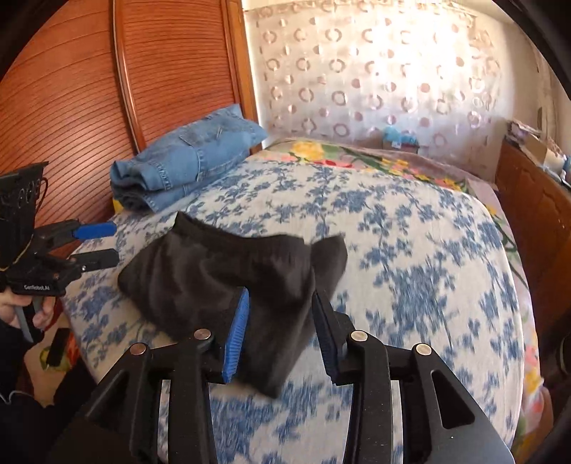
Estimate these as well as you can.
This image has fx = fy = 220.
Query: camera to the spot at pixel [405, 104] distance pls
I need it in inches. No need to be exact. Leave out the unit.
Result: 55
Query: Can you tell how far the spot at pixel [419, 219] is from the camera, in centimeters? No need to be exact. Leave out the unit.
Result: 25
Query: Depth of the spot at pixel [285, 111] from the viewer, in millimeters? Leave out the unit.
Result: 1986
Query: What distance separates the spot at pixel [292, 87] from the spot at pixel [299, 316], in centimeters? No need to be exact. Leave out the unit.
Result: 222
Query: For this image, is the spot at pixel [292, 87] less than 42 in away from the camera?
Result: no
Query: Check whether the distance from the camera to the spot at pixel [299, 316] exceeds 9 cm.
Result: yes
